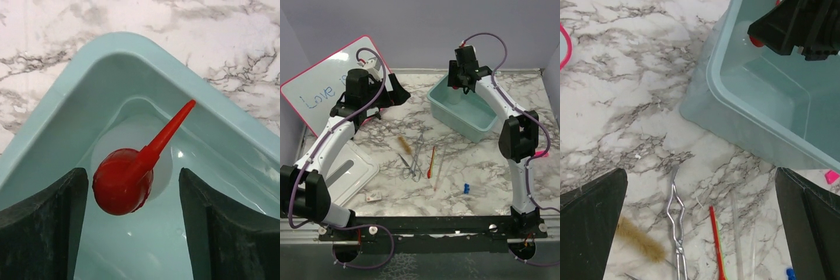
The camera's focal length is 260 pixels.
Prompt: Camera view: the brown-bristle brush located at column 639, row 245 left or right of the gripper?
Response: left

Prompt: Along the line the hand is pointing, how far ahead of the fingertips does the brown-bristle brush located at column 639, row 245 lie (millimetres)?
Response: 32

